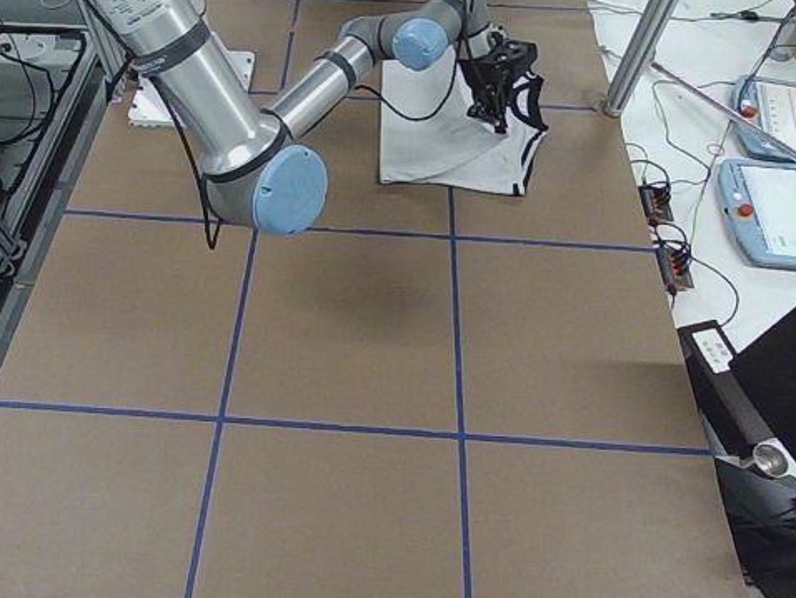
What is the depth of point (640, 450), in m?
0.995
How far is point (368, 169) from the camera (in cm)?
134.5
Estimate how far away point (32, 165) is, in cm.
231.1
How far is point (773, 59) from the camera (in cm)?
170.1
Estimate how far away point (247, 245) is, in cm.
122.7
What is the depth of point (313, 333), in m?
1.116
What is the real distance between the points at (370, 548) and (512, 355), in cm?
40.6
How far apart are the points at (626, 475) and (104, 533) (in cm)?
81.2
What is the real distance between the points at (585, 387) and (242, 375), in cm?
59.2
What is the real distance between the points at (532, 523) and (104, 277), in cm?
86.6
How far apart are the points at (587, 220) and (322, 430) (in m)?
0.694
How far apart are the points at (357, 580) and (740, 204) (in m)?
1.151
